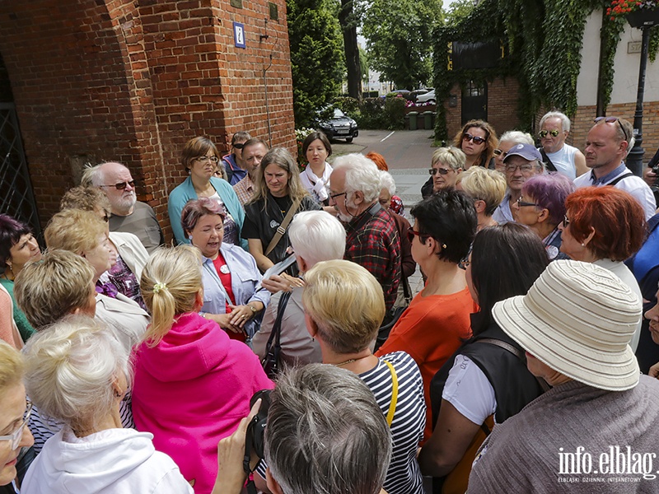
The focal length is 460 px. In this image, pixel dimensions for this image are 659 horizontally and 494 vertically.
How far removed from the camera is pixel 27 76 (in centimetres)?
533

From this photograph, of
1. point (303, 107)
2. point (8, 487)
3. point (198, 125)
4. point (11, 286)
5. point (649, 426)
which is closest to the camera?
point (649, 426)

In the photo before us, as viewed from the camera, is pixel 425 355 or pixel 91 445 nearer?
pixel 91 445

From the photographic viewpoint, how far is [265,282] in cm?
273

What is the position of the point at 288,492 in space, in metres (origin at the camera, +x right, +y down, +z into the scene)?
(-0.10, 0.59, 1.12)

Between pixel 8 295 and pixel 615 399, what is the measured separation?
3.01 meters

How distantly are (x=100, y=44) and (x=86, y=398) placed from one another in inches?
184

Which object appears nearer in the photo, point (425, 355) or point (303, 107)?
point (425, 355)

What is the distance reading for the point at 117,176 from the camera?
371 centimetres

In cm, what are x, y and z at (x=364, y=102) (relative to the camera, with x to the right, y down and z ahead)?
(226, -938, 3008)

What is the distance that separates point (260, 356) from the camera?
8.03 ft

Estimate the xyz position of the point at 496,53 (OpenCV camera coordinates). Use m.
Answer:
(6.64, -7.70, 18.61)

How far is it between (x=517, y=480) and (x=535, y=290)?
547mm

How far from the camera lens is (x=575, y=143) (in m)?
13.0

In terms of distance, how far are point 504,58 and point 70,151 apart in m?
17.4

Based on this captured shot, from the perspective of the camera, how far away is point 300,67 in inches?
560

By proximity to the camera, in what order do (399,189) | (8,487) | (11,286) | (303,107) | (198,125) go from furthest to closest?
(303,107)
(399,189)
(198,125)
(11,286)
(8,487)

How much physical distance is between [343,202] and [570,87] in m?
12.0

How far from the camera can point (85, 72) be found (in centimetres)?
509

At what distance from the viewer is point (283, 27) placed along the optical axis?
6.82 m

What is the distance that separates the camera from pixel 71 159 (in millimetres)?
5451

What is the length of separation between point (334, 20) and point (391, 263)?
13.9 meters

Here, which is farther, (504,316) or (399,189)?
(399,189)
